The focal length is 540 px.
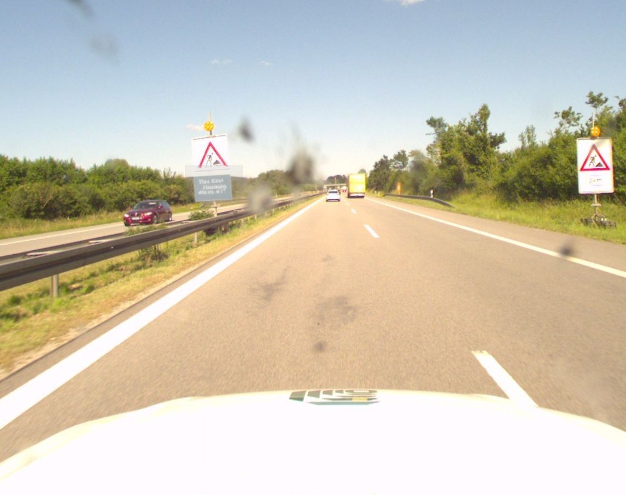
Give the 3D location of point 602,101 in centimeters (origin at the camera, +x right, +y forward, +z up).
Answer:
(1793, 3202, 889)

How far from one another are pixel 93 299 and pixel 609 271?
8283 millimetres

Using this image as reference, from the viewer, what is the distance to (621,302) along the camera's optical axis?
6849 millimetres

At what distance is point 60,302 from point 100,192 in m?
57.2

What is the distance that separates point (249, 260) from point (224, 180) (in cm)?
772

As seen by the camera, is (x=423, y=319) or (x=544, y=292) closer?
(x=423, y=319)

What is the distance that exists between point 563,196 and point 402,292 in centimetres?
2294

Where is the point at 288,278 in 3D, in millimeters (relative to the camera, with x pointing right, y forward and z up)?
(-406, 9275, -485)

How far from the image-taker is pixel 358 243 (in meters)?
14.8

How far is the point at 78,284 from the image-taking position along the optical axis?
356 inches

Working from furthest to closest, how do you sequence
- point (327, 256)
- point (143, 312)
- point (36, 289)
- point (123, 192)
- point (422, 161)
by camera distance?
point (422, 161) > point (123, 192) > point (327, 256) > point (36, 289) > point (143, 312)

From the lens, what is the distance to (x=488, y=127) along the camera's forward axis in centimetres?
4667

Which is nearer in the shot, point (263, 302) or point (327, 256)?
point (263, 302)

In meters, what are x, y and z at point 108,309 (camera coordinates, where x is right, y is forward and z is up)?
(-2.61, 7.08, -0.76)

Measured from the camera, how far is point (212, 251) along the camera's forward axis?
13.5m

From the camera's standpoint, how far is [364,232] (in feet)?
60.5

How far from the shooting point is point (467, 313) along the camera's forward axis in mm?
6446

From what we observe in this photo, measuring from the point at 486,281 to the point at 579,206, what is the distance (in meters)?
18.8

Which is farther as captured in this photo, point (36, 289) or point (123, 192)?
point (123, 192)

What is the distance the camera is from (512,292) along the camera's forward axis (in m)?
7.64

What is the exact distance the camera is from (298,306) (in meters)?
7.06

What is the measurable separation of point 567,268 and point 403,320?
16.6 feet

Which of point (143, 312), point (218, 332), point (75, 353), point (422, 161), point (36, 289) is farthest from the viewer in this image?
point (422, 161)
